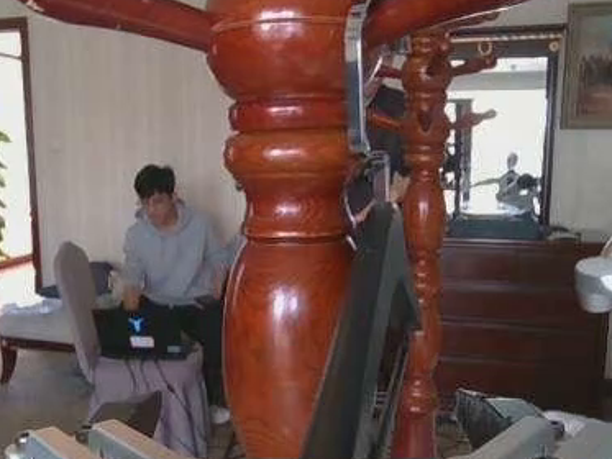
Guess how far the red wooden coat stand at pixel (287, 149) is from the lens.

~30.6 cm

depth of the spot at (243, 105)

~31.3 cm

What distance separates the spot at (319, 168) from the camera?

~30.7 cm

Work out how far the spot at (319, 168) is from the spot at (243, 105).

~4.8 cm

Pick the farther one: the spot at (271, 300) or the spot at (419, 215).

the spot at (419, 215)

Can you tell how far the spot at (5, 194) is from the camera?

~460.2 cm

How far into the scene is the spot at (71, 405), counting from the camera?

~319.9 cm

